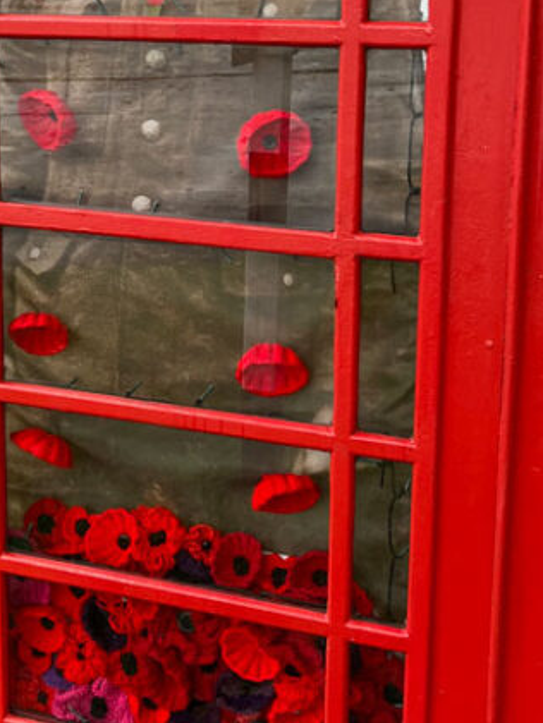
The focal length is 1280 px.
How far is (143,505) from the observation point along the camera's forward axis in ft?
6.49

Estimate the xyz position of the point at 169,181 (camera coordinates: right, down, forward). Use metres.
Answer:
(-0.14, -0.25, 1.78)

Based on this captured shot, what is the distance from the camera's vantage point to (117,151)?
1.79 m

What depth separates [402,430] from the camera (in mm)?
1771

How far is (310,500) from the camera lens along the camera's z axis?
1.88 meters

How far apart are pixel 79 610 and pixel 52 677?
0.40ft

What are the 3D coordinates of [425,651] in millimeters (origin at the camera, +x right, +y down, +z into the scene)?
(201, 383, 1832)

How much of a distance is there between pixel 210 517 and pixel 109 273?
391 millimetres

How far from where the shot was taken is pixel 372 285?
1717 millimetres

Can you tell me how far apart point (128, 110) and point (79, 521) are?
0.65 metres

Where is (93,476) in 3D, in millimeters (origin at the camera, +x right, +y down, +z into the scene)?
(-273, 175, 1982)

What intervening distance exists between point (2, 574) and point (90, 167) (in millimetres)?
662

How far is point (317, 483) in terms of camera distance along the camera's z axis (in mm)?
1873

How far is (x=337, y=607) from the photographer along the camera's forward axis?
6.08 feet

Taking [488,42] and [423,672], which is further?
[423,672]

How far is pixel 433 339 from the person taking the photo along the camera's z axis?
1681 millimetres

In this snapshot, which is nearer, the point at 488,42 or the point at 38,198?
the point at 488,42

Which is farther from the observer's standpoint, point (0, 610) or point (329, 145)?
point (0, 610)

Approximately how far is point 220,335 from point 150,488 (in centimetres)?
28

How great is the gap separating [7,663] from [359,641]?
58 centimetres

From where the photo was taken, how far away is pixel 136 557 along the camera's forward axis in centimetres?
199
